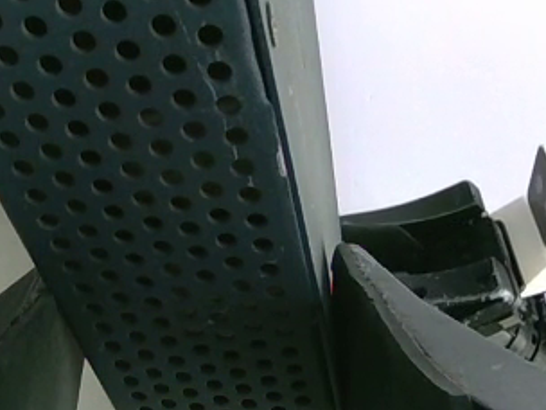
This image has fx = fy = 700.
- Is the point at (342, 392) more in the foreground than the point at (193, 184)? Reply YES or NO.
- NO
- Check whether the distance from the camera to the point at (60, 150) exceeds 19 centimetres. Reply YES or NO.
- NO
- Which one is farther, camera-wise: the point at (223, 369) or the point at (42, 9)?
- the point at (223, 369)
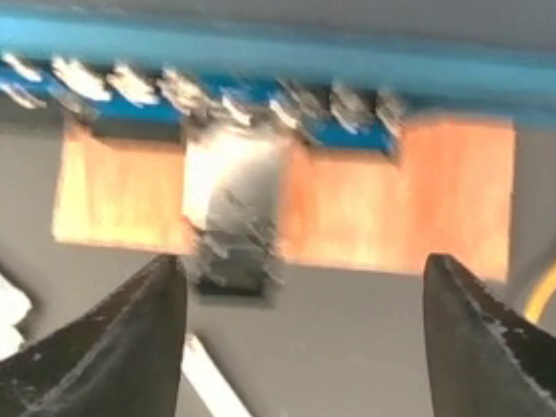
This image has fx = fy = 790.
- Is the point at (360, 323) more in the foreground than the point at (382, 131)? Reply YES or NO.
- NO
- Check whether the distance from the camera to the point at (209, 129) exceeds 6.4 centimetres. Reply YES or NO.
- YES
- Which one is farther, camera-wise: the point at (320, 81) or the point at (105, 149)?
- the point at (105, 149)
